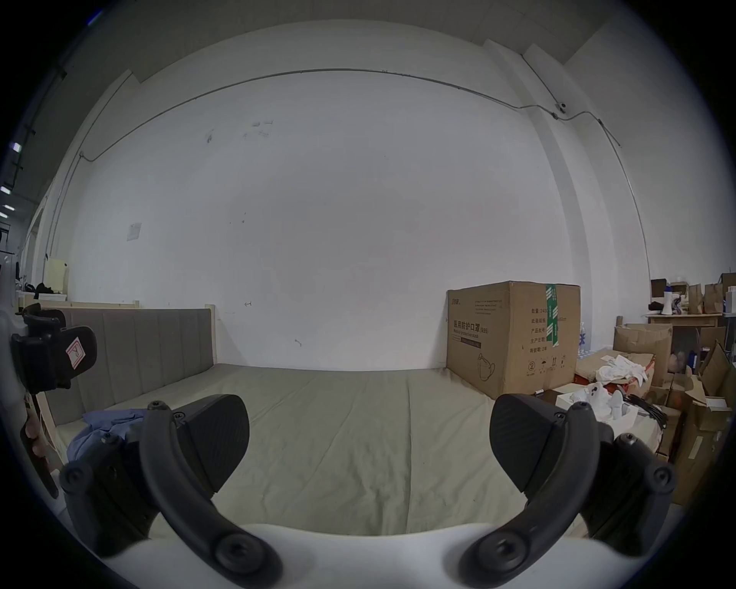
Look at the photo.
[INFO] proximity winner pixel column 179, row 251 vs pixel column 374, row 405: pixel column 374, row 405
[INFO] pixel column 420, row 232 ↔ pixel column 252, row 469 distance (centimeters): 141
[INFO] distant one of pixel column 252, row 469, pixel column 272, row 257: pixel column 272, row 257
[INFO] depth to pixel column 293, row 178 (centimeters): 129
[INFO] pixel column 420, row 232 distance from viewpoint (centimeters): 134
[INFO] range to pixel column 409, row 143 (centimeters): 137
